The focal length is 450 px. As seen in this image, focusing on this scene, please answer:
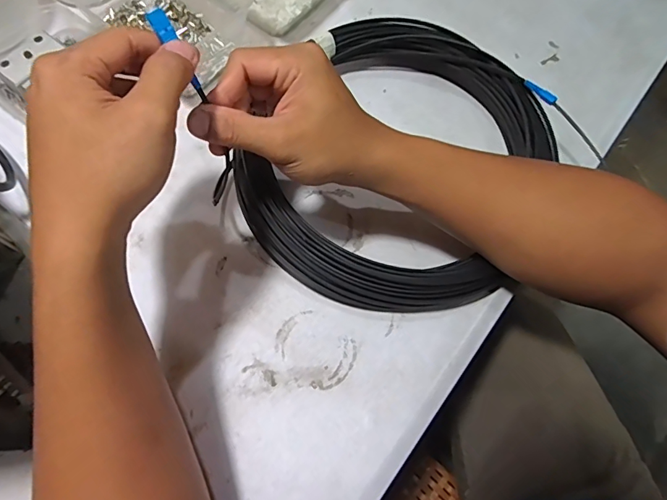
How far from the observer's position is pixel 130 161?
0.677 feet

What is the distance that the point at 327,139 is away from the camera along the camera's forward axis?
279mm

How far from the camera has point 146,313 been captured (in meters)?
0.367

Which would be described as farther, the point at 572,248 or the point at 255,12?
the point at 255,12

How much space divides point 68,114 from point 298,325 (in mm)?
233

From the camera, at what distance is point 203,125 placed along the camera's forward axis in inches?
10.67

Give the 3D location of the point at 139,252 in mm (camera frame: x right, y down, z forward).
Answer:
(-172, 2, 388)

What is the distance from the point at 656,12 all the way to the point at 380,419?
0.542 meters

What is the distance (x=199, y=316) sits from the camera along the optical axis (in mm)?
373

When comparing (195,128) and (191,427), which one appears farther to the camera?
(191,427)

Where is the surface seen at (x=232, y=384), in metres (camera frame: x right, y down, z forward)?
(-0.081, 0.106, 0.355)

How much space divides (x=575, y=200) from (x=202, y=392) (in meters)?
0.308

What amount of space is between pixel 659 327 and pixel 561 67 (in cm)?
29.4

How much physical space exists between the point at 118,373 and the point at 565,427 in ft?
1.391

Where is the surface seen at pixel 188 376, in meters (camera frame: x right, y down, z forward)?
(-0.116, 0.100, 0.355)

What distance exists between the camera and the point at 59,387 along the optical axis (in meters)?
0.212

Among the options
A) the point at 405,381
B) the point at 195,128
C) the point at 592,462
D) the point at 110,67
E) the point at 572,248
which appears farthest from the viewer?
the point at 592,462

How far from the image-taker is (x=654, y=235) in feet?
1.033

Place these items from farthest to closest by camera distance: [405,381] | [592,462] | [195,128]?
1. [592,462]
2. [405,381]
3. [195,128]

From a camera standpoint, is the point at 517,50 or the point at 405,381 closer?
the point at 405,381

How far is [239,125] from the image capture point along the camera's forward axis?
0.268 m

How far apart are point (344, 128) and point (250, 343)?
7.50 inches

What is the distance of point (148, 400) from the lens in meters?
0.243
